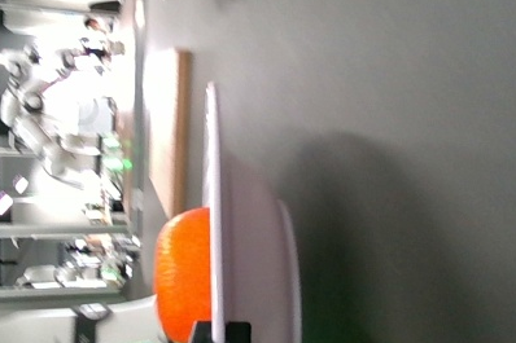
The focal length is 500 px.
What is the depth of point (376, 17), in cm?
20.7
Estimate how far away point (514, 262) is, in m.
0.136
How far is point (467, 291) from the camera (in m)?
0.153
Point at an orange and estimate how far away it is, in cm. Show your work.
Position in the image: (182, 250)
Edge pixels: (181, 214), (183, 342)
Size in pixels = sqrt((183 - 181)^2 + (342 - 214)^2) = 128 px
True size ≈ 5.7 cm
Distance from the camera = focal length * true size / size in pixels = 500 * 5.7 / 128 = 22.3 cm
